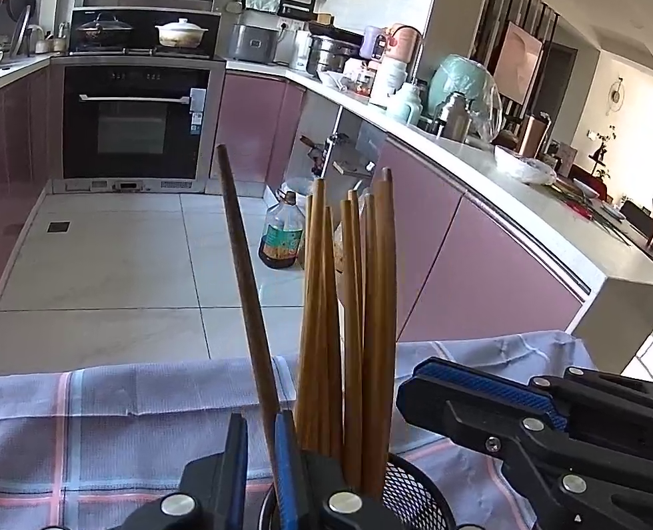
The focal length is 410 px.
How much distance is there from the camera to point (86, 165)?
1.933m

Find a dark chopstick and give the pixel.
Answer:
(246, 303)

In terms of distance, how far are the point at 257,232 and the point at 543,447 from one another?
2024 mm

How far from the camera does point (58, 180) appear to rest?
188.5 cm

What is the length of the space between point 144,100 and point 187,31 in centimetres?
47.5

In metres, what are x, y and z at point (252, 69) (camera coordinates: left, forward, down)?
(0.348, 1.981, -1.048)

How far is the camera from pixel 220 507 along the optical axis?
0.240 ft

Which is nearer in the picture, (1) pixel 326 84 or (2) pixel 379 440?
(2) pixel 379 440

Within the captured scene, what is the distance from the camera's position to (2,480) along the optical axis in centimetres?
16.6

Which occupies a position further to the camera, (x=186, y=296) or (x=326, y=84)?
(x=326, y=84)

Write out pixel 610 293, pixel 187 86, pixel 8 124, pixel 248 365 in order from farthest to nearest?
pixel 187 86, pixel 8 124, pixel 610 293, pixel 248 365

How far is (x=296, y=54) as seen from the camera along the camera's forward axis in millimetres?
2188

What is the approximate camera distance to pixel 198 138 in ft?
6.934

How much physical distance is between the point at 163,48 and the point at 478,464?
2.318 meters

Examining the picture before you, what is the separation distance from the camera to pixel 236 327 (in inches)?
56.96

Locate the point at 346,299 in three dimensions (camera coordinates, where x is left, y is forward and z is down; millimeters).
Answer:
(-8, 157, 13)

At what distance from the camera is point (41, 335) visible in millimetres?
1112

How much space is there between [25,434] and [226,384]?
155mm
